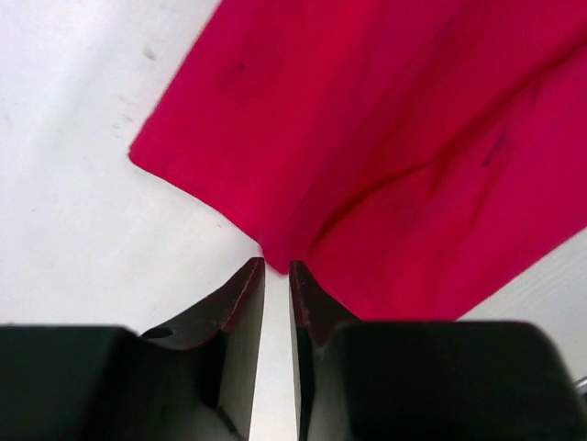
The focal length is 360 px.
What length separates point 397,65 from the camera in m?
0.171

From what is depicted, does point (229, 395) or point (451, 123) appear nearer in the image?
point (229, 395)

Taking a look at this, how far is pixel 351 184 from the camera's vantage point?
0.198 metres

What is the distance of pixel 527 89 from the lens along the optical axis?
168 millimetres

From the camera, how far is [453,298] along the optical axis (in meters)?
0.213

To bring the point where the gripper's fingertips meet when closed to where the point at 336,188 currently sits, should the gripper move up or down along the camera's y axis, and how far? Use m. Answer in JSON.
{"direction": "up", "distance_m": 0.038}

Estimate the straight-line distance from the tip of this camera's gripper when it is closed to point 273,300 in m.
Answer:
0.094

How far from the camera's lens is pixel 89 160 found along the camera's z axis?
8.51 inches

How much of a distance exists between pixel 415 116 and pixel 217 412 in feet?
0.535

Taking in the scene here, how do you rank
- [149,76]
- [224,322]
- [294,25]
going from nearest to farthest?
1. [224,322]
2. [294,25]
3. [149,76]

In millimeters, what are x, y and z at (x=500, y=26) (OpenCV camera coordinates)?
(95, -90, 160)

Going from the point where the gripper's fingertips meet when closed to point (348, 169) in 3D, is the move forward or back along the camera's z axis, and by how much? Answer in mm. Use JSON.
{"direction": "forward", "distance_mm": 45}

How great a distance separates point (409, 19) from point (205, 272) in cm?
18.2

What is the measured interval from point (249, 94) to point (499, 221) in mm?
149

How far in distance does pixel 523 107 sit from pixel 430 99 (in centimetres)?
4.4

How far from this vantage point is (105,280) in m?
0.249

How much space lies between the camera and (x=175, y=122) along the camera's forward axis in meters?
0.198

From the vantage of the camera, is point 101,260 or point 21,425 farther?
point 101,260

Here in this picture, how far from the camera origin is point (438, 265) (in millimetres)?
207

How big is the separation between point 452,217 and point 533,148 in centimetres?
5.0

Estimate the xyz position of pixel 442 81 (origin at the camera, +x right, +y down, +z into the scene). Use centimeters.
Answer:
(7.4, -7.0, 17.2)

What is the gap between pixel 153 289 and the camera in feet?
0.810

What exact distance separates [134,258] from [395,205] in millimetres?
171

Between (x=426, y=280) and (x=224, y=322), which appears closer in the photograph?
(x=224, y=322)

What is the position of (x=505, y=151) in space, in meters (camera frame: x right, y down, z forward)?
(0.109, -0.038, 0.179)

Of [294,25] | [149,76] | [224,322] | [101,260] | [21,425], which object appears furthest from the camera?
[101,260]

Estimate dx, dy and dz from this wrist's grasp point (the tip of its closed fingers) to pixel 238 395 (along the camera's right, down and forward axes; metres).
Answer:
(-0.009, 0.031, -0.049)
